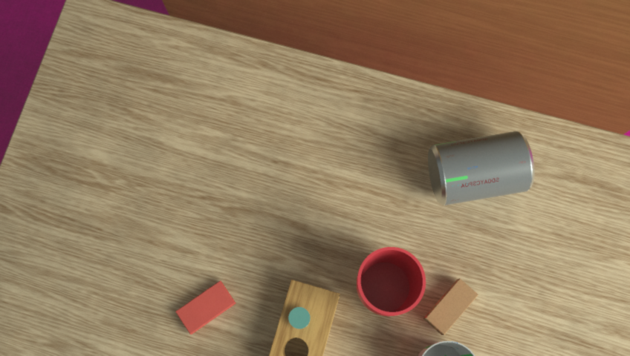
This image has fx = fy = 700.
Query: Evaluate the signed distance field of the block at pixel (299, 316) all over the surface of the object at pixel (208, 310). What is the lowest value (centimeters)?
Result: 5.8
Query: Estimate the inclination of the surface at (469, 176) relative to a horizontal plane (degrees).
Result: 23
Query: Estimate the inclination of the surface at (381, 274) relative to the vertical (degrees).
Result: 90
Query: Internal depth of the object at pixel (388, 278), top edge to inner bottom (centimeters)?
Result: 9.5
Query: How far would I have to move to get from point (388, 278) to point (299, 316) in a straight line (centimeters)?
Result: 12.1
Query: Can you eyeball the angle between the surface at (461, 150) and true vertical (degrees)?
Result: 59
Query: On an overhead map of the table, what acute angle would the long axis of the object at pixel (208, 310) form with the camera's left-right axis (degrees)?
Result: 35
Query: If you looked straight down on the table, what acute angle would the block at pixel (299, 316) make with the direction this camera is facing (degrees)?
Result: 21
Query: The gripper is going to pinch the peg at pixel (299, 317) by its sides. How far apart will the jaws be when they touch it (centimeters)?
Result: 2.5
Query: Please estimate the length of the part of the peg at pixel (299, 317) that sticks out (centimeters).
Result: 0.7
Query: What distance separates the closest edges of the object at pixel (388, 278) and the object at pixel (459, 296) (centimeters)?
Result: 2.4
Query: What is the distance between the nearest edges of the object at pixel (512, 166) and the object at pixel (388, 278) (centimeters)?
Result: 8.2
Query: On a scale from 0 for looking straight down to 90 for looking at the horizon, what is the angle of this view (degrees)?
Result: 13
